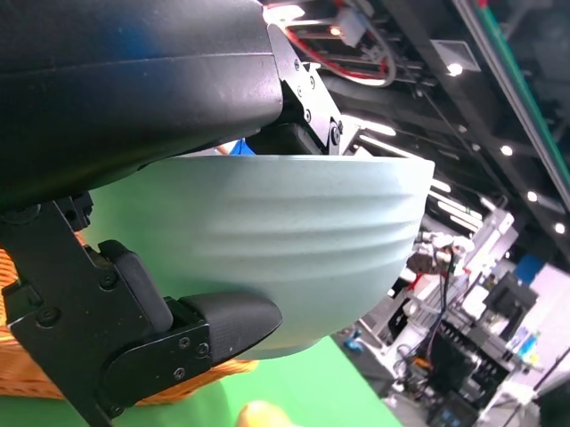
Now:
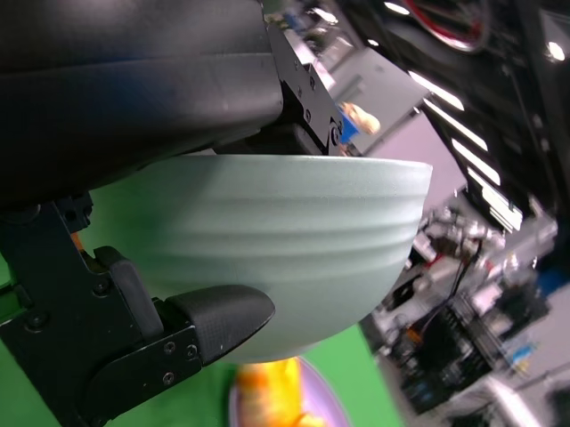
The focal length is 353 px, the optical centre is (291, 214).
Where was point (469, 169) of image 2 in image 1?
hidden
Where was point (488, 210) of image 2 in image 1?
[449, 218]
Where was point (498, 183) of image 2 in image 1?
[449, 191]
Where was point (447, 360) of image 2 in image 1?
[461, 378]
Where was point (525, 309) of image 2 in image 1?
[514, 303]
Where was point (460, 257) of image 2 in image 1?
[438, 270]
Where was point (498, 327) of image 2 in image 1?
[497, 329]
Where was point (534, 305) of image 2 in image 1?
[521, 297]
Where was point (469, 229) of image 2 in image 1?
[438, 241]
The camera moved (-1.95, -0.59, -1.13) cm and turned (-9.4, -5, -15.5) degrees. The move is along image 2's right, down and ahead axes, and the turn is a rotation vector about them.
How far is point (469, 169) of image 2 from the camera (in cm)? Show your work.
Same point in image 1: hidden, so can't triangulate
Estimated depth ≈ 472.5 cm
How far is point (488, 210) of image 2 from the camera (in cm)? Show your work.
Same point in image 1: (449, 218)
Lens distortion: small
With the camera's turn undone = (449, 218) rotated by (9.4, 5, 15.5) degrees = (488, 208)
Disparity in y = 208 - 210 = -2 px, too small to triangulate
Estimated depth ≈ 465.9 cm
